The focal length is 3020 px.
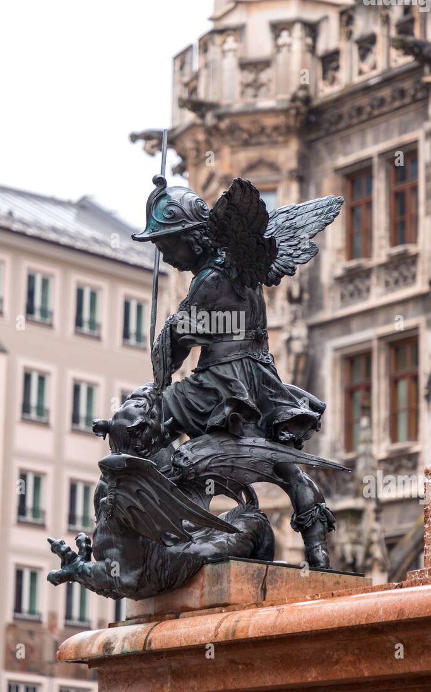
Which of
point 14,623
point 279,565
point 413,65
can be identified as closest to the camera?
point 279,565

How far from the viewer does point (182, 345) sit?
49.0 ft

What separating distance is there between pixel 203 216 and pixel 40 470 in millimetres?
61518

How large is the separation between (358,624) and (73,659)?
3118 mm

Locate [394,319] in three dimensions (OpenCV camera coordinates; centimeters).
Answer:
(287, -43, 4834)

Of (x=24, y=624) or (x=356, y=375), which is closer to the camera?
(x=356, y=375)

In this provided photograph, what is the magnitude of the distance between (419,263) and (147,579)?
113 ft

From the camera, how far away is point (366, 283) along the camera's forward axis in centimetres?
4985

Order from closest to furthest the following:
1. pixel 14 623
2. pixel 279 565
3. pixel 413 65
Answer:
1. pixel 279 565
2. pixel 413 65
3. pixel 14 623

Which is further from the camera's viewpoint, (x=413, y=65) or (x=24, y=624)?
(x=24, y=624)

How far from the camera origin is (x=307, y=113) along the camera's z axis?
51272 millimetres

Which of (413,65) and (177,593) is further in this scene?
(413,65)

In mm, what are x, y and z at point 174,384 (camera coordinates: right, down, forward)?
(-202, 191, 14819)

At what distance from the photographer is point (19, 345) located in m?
77.5

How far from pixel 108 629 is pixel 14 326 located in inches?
2480

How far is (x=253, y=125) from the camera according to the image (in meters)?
51.5

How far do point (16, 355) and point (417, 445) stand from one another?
31.5 metres

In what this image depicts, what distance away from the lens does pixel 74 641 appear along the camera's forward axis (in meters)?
14.5

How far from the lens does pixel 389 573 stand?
44.5 metres

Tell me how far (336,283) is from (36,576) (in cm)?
2579

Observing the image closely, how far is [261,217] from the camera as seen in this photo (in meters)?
14.9

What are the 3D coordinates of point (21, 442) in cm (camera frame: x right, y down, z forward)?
(-489, 245, 7615)

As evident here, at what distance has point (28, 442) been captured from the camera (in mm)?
76336
